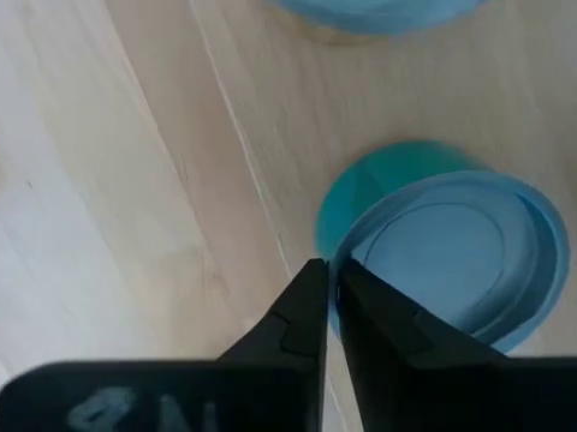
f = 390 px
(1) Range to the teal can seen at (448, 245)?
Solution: 0.113 m.
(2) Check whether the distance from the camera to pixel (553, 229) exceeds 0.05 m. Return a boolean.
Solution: True
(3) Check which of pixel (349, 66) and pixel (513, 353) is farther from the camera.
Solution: Pixel (513, 353).
